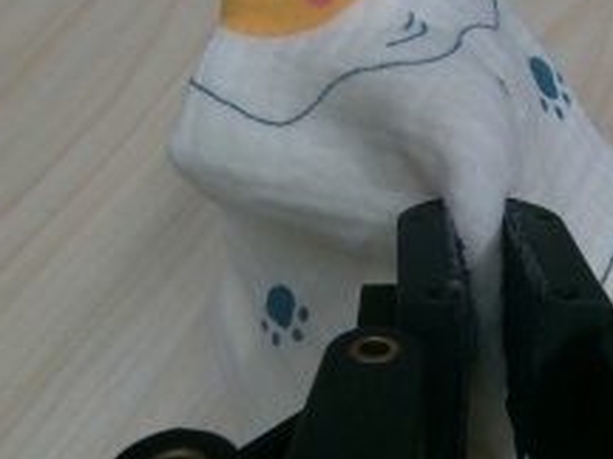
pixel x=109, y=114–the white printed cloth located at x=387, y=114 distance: 15 centimetres
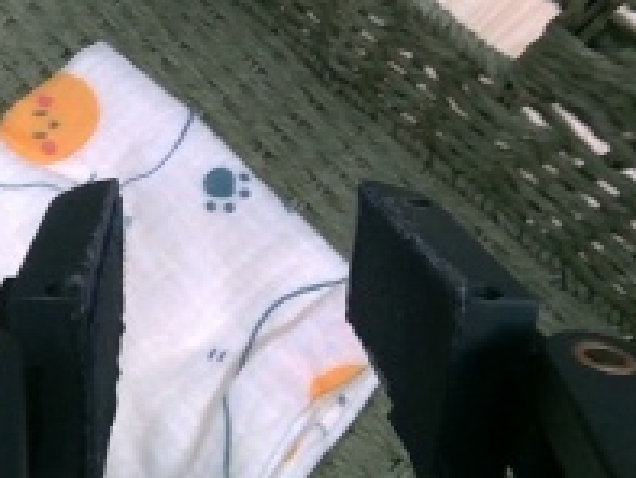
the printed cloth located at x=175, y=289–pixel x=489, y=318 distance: 15 centimetres
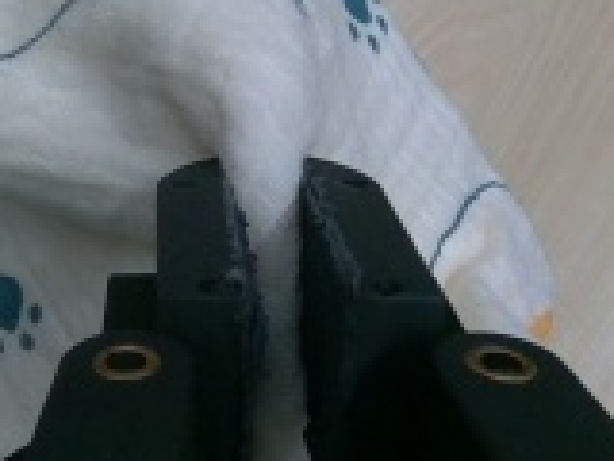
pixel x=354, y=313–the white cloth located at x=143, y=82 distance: 4 centimetres
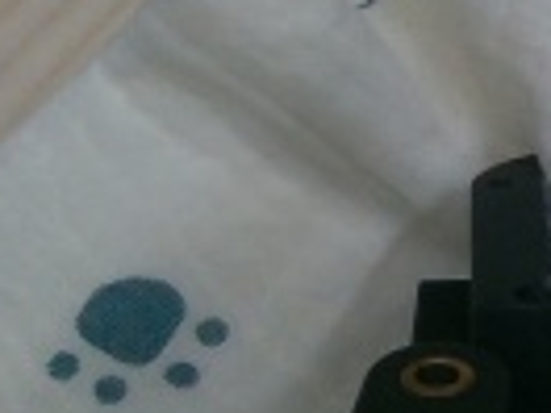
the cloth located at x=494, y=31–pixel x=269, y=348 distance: 4 centimetres
